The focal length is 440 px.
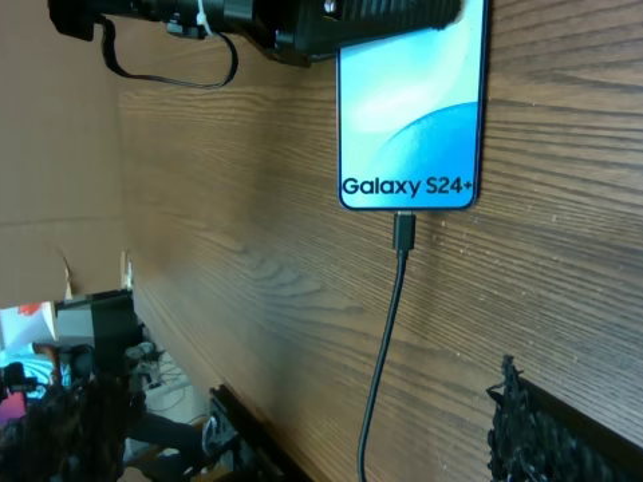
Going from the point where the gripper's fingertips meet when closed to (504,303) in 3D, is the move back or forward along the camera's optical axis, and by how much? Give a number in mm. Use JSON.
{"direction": "forward", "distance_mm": 144}

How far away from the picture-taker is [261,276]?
443 mm

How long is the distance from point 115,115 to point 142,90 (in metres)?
0.15

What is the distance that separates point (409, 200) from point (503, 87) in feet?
0.25

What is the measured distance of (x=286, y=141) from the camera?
380 mm

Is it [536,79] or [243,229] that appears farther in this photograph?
[243,229]

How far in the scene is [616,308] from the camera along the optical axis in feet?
0.65

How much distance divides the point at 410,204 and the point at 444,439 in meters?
0.16

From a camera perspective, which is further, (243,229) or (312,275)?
(243,229)

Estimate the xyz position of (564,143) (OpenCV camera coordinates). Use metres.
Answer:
(0.114, -0.046, 0.204)

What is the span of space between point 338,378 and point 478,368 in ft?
0.46

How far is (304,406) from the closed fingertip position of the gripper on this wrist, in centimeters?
34.1

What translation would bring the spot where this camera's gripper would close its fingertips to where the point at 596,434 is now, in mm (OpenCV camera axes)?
(44, -5, -28)

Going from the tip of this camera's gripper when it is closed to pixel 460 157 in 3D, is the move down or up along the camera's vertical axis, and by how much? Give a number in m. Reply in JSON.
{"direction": "up", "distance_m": 0.080}

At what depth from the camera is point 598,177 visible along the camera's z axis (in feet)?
0.64

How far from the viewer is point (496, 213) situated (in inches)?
9.30

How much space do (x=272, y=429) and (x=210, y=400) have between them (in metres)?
0.11

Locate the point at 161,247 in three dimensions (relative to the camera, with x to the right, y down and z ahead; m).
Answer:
(-0.252, 0.009, 0.680)

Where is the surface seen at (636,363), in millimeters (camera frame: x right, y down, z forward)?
(140, 54, 193)

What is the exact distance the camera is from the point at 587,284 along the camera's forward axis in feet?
0.67

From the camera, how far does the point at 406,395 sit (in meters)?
0.31

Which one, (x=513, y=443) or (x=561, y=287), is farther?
(x=561, y=287)

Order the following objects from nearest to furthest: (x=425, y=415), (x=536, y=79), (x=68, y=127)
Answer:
(x=536, y=79) → (x=425, y=415) → (x=68, y=127)

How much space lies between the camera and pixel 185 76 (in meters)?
0.53

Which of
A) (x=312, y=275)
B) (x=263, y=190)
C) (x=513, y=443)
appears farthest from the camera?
(x=263, y=190)

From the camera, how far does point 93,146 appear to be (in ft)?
2.50

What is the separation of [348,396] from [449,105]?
24.0 centimetres
